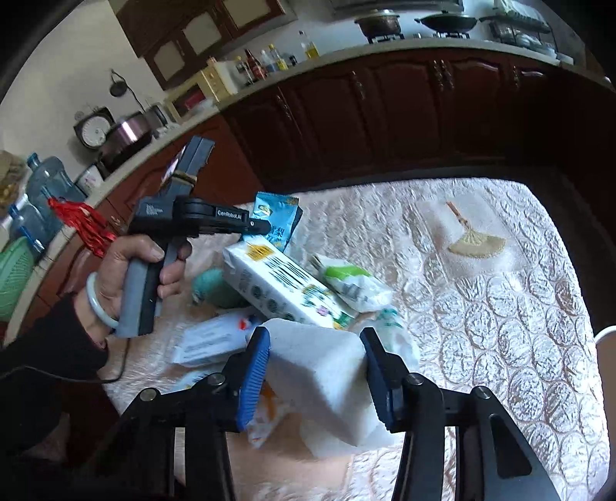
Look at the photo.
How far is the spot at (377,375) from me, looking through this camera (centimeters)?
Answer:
8.7 centimeters
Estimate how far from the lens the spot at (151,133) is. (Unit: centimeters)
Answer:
80.9 centimeters
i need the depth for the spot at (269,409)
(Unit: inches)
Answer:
6.0 inches
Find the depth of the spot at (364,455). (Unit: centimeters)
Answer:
12.8 centimeters
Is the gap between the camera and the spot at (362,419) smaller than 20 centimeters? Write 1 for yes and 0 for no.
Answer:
1
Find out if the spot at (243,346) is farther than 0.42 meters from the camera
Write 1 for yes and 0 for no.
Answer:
0
